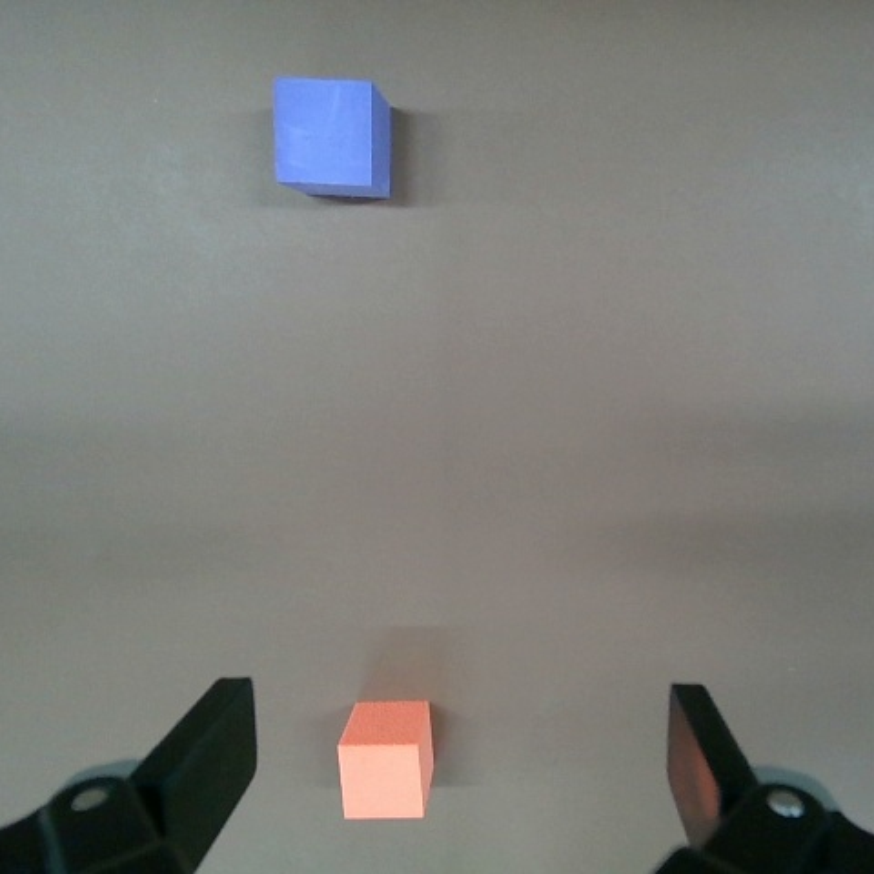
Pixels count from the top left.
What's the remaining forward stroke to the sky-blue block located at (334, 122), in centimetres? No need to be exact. 28 cm
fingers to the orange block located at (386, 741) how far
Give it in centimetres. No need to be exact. 40 cm
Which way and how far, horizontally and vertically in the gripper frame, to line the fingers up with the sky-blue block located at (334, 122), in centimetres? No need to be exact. left by 9 cm, up by 22 cm
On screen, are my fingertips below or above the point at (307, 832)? above
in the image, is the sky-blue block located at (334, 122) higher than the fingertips yes
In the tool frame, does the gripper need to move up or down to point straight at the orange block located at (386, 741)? down
